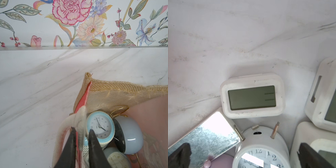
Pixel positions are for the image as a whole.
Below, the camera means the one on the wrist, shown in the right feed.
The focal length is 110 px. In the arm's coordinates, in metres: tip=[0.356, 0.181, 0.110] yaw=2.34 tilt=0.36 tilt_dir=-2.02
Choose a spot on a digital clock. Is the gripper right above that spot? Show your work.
Digital clock: at (252, 95)
Going straight down, the gripper lands at: (251, 116)
Gap right in the picture ≈ 0.001 m
Gap up in the picture ≈ 0.030 m
Picture right, in the arm's axes = (cos(yaw), sin(yaw)) = (cos(2.34), sin(2.34)) = (-0.696, 0.718)
Picture up, in the arm's axes = (-sin(yaw), cos(yaw)) = (-0.718, -0.696)
Move = gap right × picture right + gap up × picture up = 0.001 × (-0.696, 0.718) + 0.030 × (-0.718, -0.696) = (-0.022, -0.020) m
New position = tip + move = (0.356, 0.181) + (-0.022, -0.020) = (0.334, 0.161) m
Distance to move = √((-0.022)² + (-0.020)²) = 0.030 m
Lined up (within 0.02 m)? 0.030 ≥ 0.02, so no
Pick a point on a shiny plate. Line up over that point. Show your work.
Shiny plate: at (204, 138)
Going straight down, the gripper lands at: (251, 116)
Gap right in the picture ≈ -0.076 m
Gap up in the picture ≈ -0.041 m
Picture right, in the arm's axes = (cos(yaw), sin(yaw)) = (cos(2.34), sin(2.34)) = (-0.696, 0.718)
Picture up, in the arm's axes = (-sin(yaw), cos(yaw)) = (-0.718, -0.696)
Move = gap right × picture right + gap up × picture up = -0.076 × (-0.696, 0.718) + (-0.041) × (-0.718, -0.696) = (0.082, -0.026) m
New position = tip + move = (0.356, 0.181) + (0.082, -0.026) = (0.438, 0.155) m
Distance to move = √(0.082² + (-0.026)²) = 0.086 m
Already lined up (within 0.02 m)? 0.086 ≥ 0.02, so no
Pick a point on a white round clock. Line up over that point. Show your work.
White round clock: at (261, 164)
Going straight down, the gripper lands at: (251, 116)
Gap right in the picture ≈ 0.016 m
Gap up in the picture ≈ -0.064 m
Picture right, in the arm's axes = (cos(yaw), sin(yaw)) = (cos(2.34), sin(2.34)) = (-0.696, 0.718)
Picture up, in the arm's axes = (-sin(yaw), cos(yaw)) = (-0.718, -0.696)
Move = gap right × picture right + gap up × picture up = 0.016 × (-0.696, 0.718) + (-0.064) × (-0.718, -0.696) = (0.035, 0.056) m
New position = tip + move = (0.356, 0.181) + (0.035, 0.056) = (0.391, 0.237) m
Distance to move = √(0.035² + 0.056²) = 0.066 m
Already lined up (within 0.02 m)? 0.066 ≥ 0.02, so no
